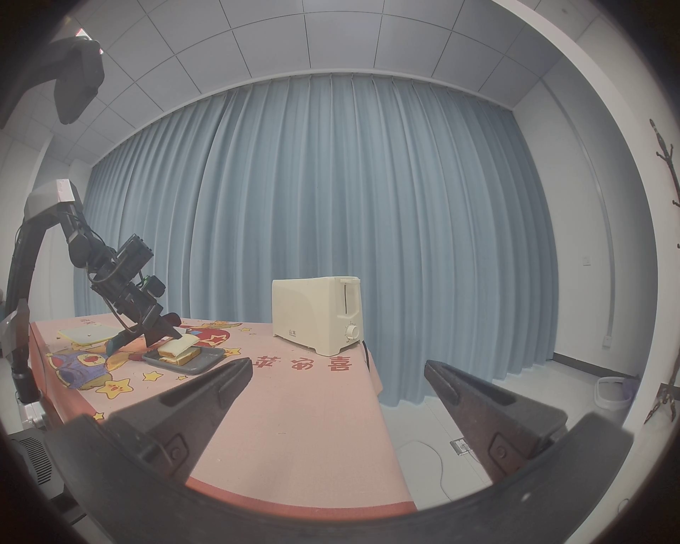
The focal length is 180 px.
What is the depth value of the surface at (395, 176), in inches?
The depth is 46.5 in.
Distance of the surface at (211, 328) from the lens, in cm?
About 52.4 cm from the camera.
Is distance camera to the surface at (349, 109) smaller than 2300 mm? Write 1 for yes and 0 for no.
1
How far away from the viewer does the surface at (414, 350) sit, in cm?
I'd say 111.4 cm.
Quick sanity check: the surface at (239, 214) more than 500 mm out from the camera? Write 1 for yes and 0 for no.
1
